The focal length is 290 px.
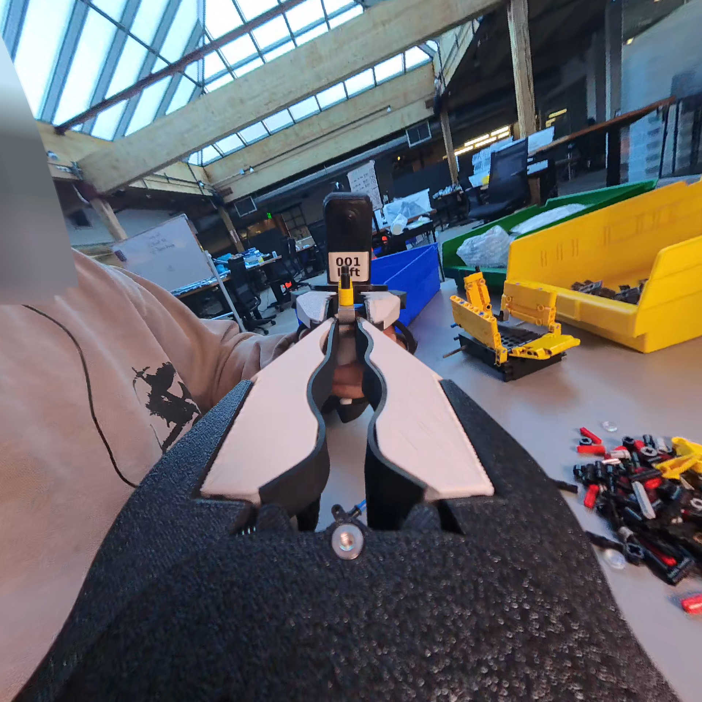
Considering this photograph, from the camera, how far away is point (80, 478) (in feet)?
0.654

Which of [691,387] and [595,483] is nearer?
[595,483]

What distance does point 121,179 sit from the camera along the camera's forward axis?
194.34 inches

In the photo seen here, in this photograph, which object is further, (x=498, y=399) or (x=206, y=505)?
(x=498, y=399)

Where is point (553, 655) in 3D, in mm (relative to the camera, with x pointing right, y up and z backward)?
(27, -41, -40)

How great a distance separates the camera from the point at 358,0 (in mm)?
4513

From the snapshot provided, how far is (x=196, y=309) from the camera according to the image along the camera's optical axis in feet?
12.215

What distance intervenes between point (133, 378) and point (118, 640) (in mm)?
308

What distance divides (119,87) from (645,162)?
8.179 meters

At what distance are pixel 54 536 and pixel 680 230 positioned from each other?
74.7 centimetres

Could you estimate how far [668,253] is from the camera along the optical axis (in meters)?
0.230

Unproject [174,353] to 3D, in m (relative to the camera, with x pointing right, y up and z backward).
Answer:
(-0.218, -0.002, -0.365)

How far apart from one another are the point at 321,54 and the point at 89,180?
4.257 metres

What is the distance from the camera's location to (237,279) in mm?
3689

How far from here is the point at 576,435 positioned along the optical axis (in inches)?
8.96

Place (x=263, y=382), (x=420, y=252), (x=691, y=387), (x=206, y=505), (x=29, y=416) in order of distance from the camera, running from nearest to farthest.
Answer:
(x=206, y=505) → (x=263, y=382) → (x=29, y=416) → (x=691, y=387) → (x=420, y=252)

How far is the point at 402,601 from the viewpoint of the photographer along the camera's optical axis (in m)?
0.045

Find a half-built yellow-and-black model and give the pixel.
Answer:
(509, 342)
